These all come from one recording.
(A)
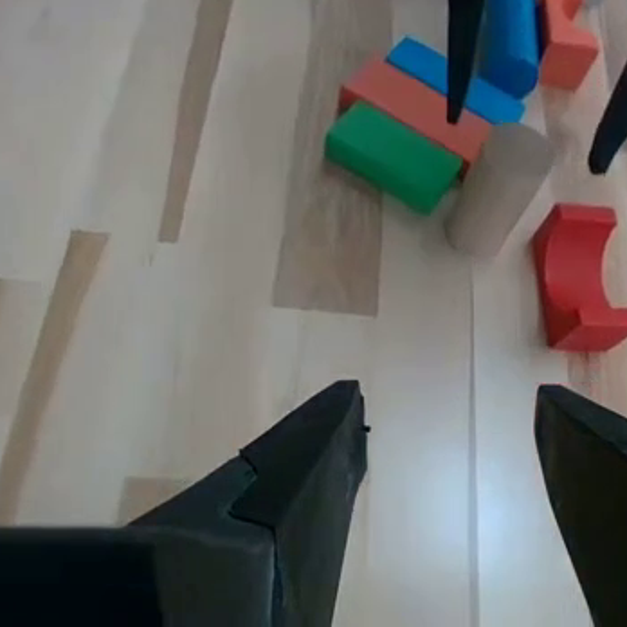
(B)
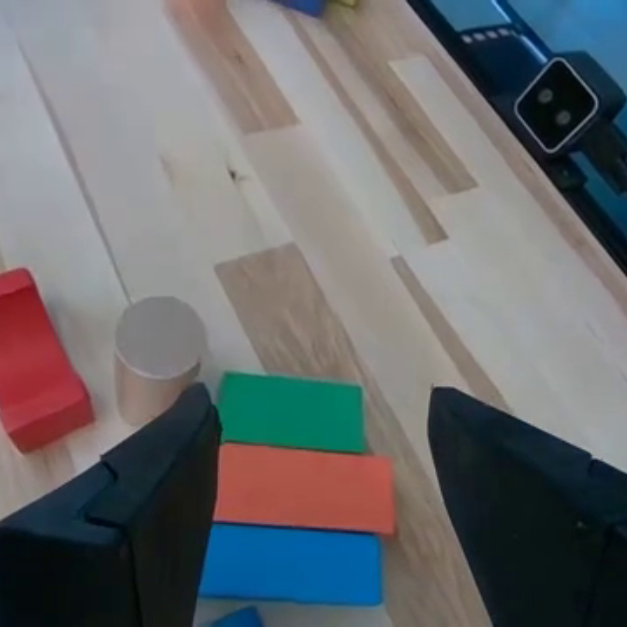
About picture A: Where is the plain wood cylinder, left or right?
Right.
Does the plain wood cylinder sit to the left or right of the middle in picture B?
Left.
